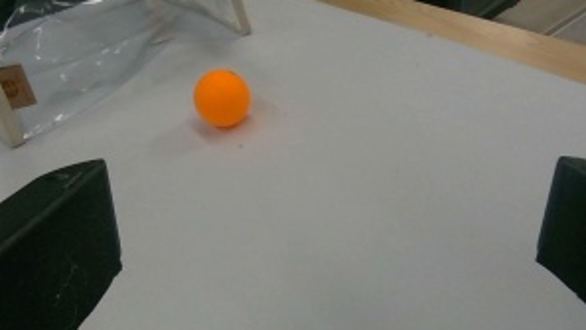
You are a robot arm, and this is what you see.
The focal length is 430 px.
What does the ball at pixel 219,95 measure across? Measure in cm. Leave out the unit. 4.0
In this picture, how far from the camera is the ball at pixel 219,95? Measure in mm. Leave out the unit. 294
